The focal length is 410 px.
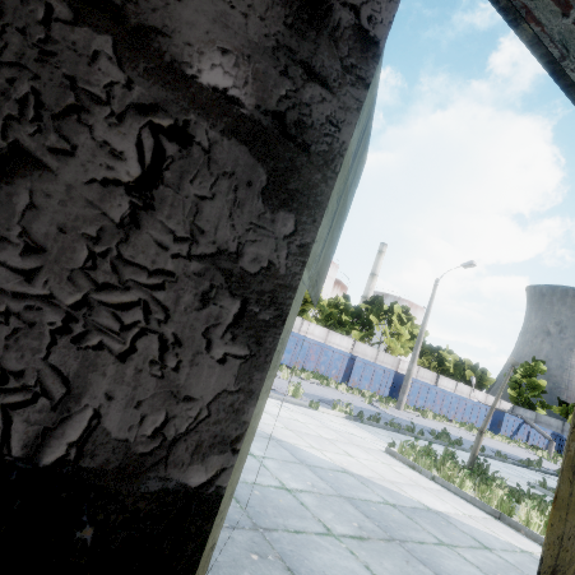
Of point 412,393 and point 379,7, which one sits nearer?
point 379,7

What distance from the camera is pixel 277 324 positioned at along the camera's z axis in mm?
1345

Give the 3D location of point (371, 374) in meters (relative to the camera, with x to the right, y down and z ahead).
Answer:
(5.83, 5.97, 29.07)

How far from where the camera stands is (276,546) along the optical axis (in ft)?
12.8

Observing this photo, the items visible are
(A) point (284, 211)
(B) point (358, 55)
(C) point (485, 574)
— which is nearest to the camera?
(A) point (284, 211)

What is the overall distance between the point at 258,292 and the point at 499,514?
893cm

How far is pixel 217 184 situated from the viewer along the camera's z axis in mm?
1197

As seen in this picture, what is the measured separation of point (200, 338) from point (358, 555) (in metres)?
4.20

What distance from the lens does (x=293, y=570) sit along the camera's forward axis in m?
3.62

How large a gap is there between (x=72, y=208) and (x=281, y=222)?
61 centimetres

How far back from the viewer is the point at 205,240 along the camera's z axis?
3.92 ft

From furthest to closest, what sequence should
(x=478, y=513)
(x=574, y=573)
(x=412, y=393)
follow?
(x=412, y=393) → (x=478, y=513) → (x=574, y=573)

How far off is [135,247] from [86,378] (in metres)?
0.36

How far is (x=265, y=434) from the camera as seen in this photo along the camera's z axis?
310 inches

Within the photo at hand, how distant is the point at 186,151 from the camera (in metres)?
1.14

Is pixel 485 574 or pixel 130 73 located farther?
pixel 485 574

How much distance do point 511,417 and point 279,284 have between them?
4360cm

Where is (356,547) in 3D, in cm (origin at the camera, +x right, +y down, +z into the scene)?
(72, 274, 453)

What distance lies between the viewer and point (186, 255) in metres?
1.17

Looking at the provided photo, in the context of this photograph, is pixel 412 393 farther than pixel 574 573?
Yes

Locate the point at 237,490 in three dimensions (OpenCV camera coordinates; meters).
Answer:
(-0.58, 2.31, 4.83)

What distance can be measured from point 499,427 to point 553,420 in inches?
581

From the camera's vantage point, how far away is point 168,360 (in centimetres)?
117
